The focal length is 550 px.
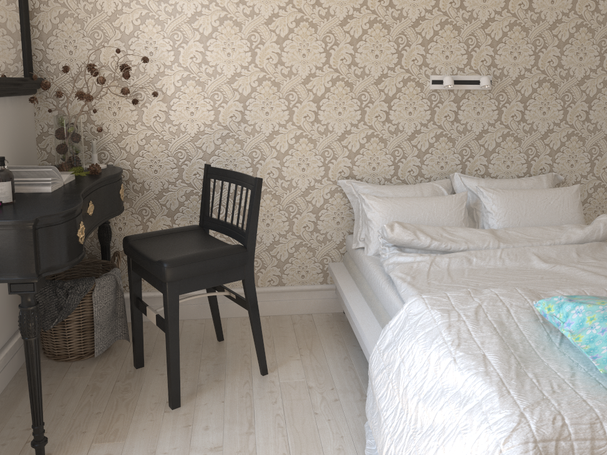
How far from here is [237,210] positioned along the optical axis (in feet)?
9.30

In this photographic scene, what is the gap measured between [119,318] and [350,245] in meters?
1.17

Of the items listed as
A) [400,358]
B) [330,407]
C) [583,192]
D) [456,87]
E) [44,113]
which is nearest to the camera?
[400,358]

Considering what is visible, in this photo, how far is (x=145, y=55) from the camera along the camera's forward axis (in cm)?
258

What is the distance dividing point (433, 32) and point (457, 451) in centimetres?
206

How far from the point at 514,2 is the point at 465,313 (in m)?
1.85

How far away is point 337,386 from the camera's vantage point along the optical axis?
2.34 meters

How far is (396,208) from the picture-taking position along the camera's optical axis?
2607mm

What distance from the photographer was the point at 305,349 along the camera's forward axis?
104 inches

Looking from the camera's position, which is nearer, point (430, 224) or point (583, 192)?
point (430, 224)

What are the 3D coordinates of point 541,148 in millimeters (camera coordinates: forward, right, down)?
(2950, 1288, -430)

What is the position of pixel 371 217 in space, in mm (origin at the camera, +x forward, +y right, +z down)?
(2605, 321, -50)

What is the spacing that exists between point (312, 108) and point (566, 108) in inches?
54.4

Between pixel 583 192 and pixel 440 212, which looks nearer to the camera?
pixel 440 212

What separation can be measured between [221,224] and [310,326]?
782 mm

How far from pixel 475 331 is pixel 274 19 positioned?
5.78 ft

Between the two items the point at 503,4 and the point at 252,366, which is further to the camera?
the point at 503,4

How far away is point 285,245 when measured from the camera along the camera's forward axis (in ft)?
9.57

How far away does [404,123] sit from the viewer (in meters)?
2.82

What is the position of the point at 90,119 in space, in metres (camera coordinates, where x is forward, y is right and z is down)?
(2.63, -1.03, -0.52)

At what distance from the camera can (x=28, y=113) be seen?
8.26 feet

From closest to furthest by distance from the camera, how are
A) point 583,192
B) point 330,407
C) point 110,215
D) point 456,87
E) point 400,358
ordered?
point 400,358 → point 330,407 → point 110,215 → point 456,87 → point 583,192

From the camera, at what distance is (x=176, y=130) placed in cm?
269
